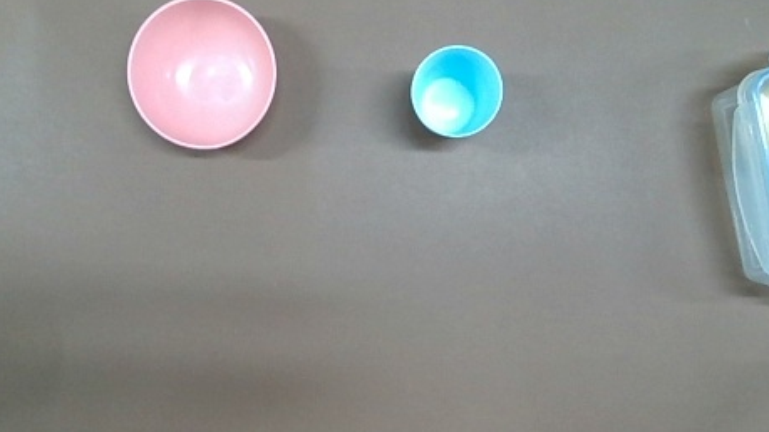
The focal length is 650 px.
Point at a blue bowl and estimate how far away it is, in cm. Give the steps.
Pixel: (458, 87)
Edges: (411, 91), (501, 91)
Apparent size = 501 - 411 = 90 px
Physical size ~ 8.3 cm
Depth = focal length * physical size / apparent size = 650 * 8.3 / 90 = 59.9 cm
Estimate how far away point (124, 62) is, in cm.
63.7
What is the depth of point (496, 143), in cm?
63.3
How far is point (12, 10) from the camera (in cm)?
63.6
